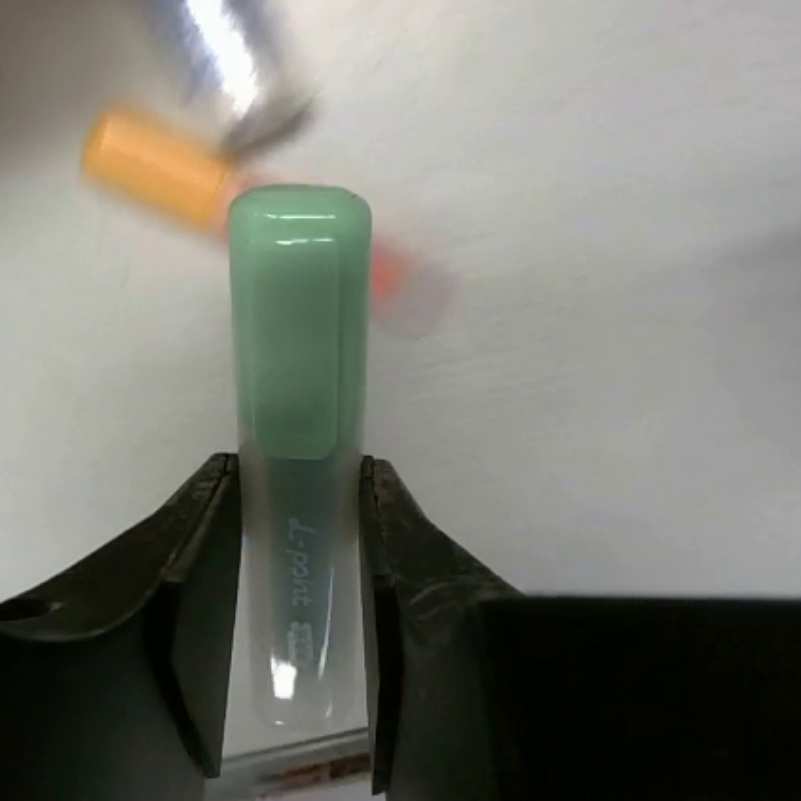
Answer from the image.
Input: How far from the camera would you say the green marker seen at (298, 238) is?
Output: about 12.0 cm
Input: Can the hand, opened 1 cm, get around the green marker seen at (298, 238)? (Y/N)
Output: N
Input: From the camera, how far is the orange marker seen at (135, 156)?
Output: about 20.5 cm
